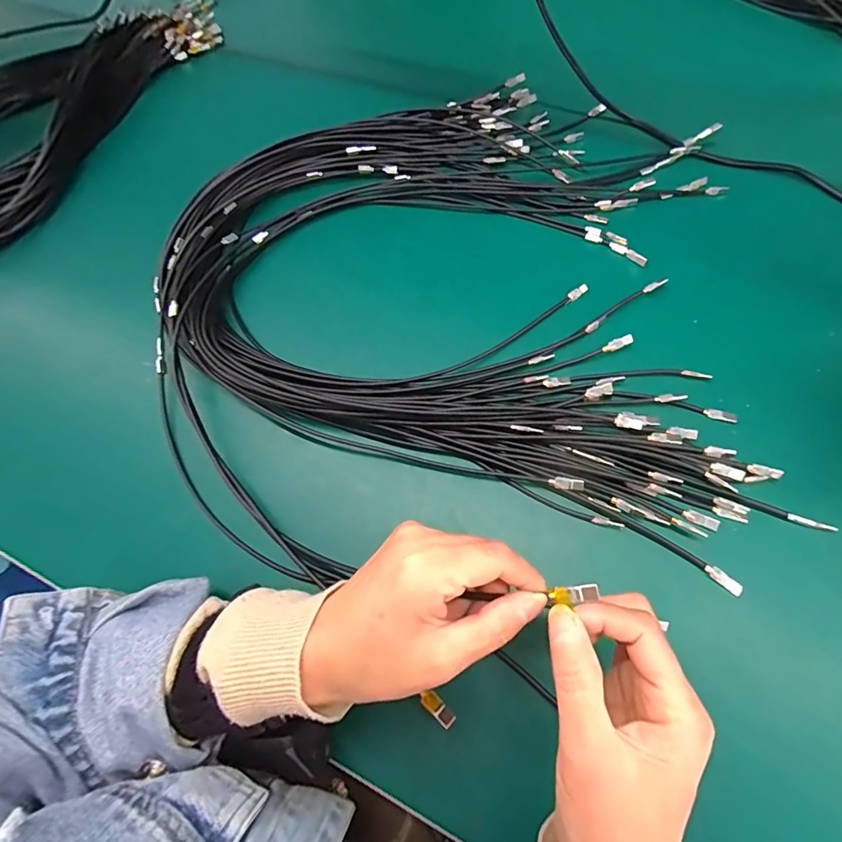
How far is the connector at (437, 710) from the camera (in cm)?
24.6
